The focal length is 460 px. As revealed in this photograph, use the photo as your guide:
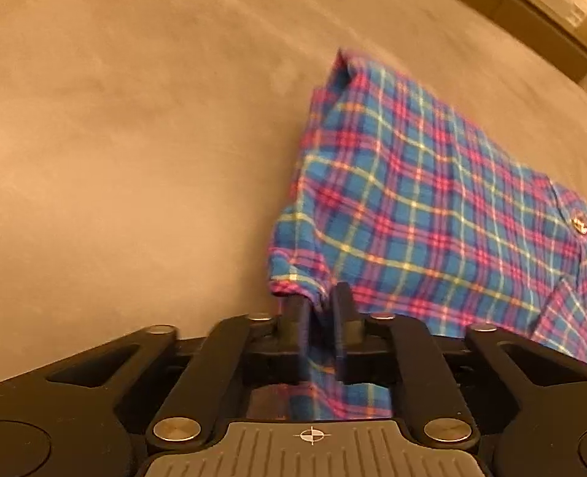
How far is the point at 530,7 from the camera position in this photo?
1.463 m

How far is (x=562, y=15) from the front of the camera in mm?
1641

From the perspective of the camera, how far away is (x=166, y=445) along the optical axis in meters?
0.062

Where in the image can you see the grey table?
[50, 94]

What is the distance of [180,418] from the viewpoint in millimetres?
67

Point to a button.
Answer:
(579, 225)

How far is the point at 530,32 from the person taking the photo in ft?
5.000
